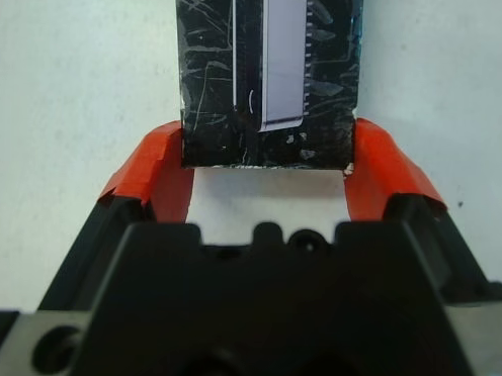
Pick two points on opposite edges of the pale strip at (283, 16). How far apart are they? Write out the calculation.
Real size ≈ 1.3 cm
Edge pixels: (264, 16), (305, 16)
Size in the image = 305 - 264 = 41 px
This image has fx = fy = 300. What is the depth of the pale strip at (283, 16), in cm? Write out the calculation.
Depth = focal length · real size / size in the image = 300 · 1.3 / 41 = 9.5 cm
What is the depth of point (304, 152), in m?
0.101
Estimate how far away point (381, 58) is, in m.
0.127
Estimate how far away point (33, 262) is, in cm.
12.6
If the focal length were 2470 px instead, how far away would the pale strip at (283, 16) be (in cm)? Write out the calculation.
Depth = focal length · real size / size in the image = 2470 · 1.3 / 41 = 78.3 cm
